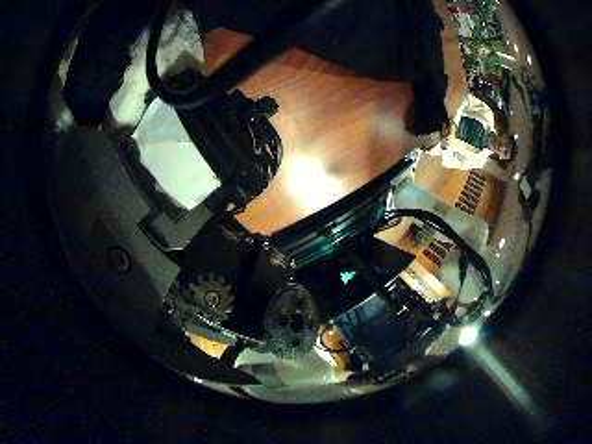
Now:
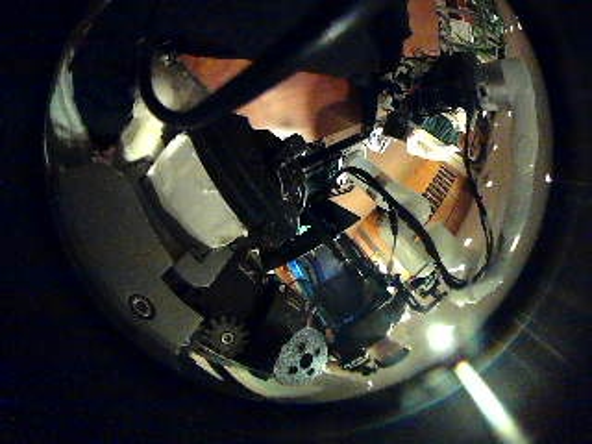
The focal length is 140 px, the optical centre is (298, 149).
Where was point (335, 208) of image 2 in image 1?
[384, 248]
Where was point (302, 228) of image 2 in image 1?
[346, 274]
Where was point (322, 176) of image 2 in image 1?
[370, 215]
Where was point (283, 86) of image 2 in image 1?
[336, 107]
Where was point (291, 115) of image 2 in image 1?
[346, 151]
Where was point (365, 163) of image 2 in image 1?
[418, 192]
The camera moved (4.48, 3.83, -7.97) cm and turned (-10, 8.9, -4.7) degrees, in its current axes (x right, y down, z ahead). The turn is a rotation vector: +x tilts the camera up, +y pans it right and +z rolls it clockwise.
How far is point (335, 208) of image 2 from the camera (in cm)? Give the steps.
Same point in image 1: (384, 248)
Lens distortion: too large to triangulate
Depth ≈ 51.8 cm
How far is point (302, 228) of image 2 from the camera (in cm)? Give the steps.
Same point in image 1: (346, 274)
Lens distortion: too large to triangulate
Depth ≈ 47.6 cm
